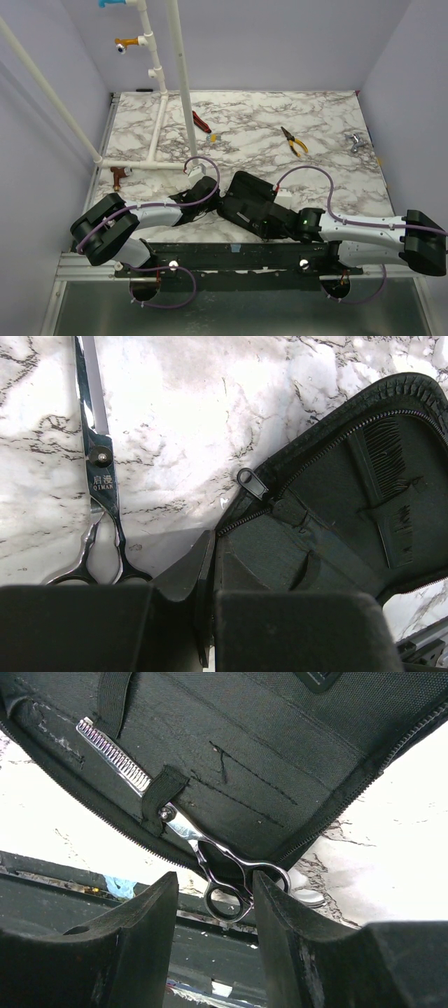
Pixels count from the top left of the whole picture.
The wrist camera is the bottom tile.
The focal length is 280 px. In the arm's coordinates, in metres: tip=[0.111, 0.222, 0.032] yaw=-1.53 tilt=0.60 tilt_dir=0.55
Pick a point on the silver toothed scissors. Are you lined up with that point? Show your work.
Silver toothed scissors: pixel (183, 827)
Spot straight below the gripper: (223, 866)
Error right in the image ≈ -0.021 m
Error up in the image ≈ 0.025 m
Image right, in the arm's axes = (cos(yaw), sin(yaw)) = (cos(-1.53), sin(-1.53)) = (0.041, -0.999)
Image up, in the arm's axes = (-sin(yaw), cos(yaw)) = (0.999, 0.041)
Move = error right * image right + error up * image up = -0.021 * (0.041, -0.999) + 0.025 * (0.999, 0.041) = (0.024, 0.022) m
Goal = tip + move = (0.111, 0.222) + (0.024, 0.022) = (0.135, 0.244) m
Length of the move = sqrt(0.024^2 + 0.022^2) = 0.033 m
Lined up (within 0.02 m)? 0.033 >= 0.02, so no
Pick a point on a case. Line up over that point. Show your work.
Case: pixel (280, 748)
Spot straight below the gripper: (223, 866)
Error right in the image ≈ 0.030 m
Error up in the image ≈ 0.066 m
Image right, in the arm's axes = (cos(yaw), sin(yaw)) = (cos(-1.53), sin(-1.53)) = (0.041, -0.999)
Image up, in the arm's axes = (-sin(yaw), cos(yaw)) = (0.999, 0.041)
Move = error right * image right + error up * image up = 0.030 * (0.041, -0.999) + 0.066 * (0.999, 0.041) = (0.067, -0.027) m
Goal = tip + move = (0.111, 0.222) + (0.067, -0.027) = (0.178, 0.195) m
Length of the move = sqrt(0.067^2 + (-0.027)^2) = 0.072 m
Lined up before moving (within 0.02 m)? 0.072 >= 0.02, so no
